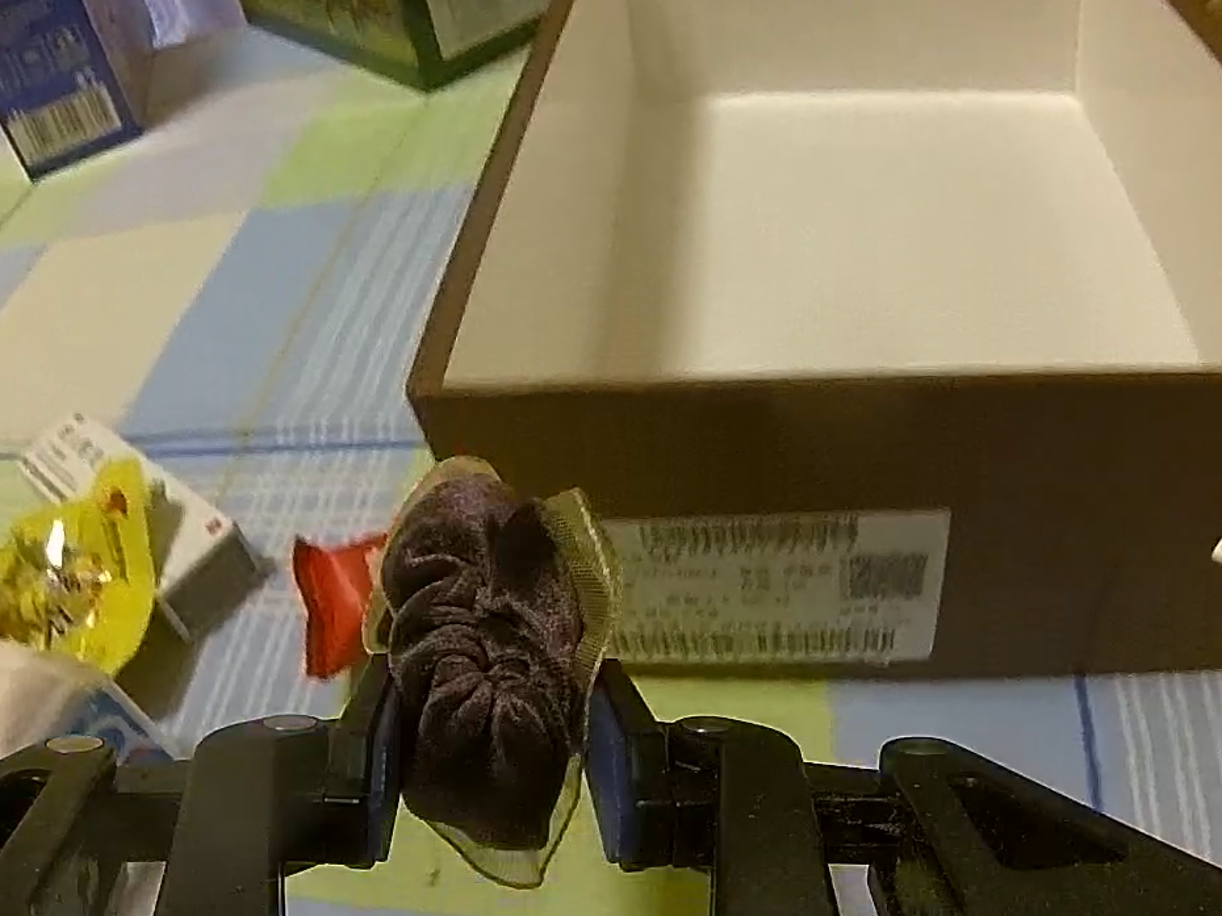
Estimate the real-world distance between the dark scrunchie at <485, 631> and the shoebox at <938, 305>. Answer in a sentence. distance from the dark scrunchie at <485, 631> to the shoebox at <938, 305> is roughly 11.7 inches
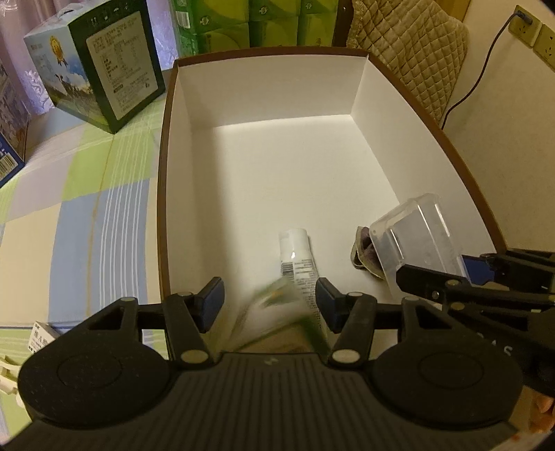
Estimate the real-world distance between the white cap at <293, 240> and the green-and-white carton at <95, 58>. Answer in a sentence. distance from the white cap at <293, 240> to the green-and-white carton at <95, 58> is roughly 13.3 inches
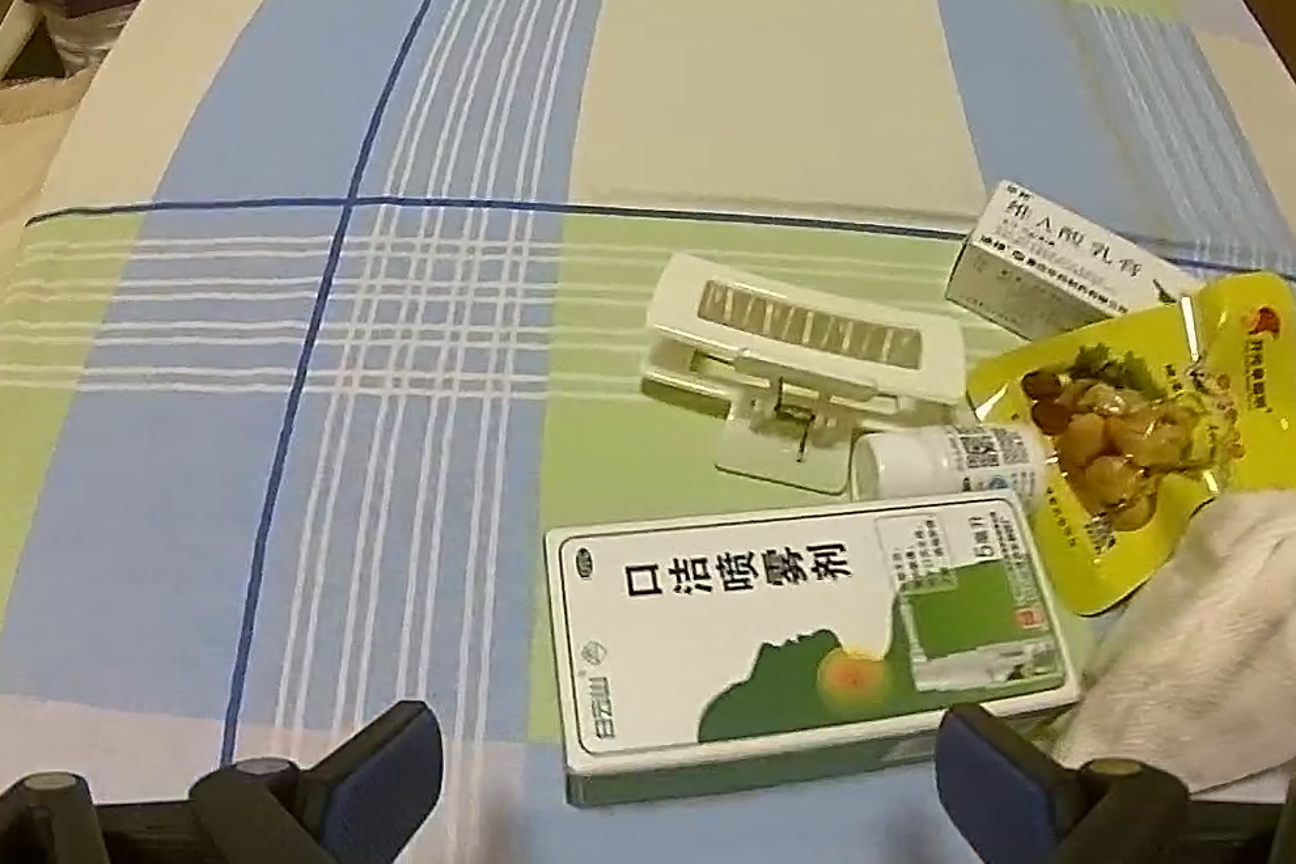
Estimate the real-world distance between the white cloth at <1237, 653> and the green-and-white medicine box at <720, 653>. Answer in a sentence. distance from the white cloth at <1237, 653> to the green-and-white medicine box at <720, 653> is roughly 4.3 inches
